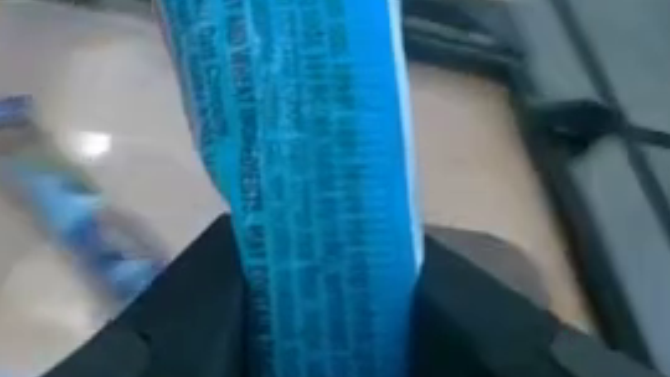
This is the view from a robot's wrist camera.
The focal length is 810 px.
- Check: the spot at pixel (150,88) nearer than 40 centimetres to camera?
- no
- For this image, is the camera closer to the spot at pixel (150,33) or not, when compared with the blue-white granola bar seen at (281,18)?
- no
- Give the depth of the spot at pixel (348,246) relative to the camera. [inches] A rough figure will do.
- about 3 inches
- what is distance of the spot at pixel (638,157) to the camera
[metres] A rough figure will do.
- about 2.84 metres
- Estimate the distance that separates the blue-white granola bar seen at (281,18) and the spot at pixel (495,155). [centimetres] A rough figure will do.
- about 54 centimetres
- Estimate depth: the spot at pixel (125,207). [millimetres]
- about 431 millimetres
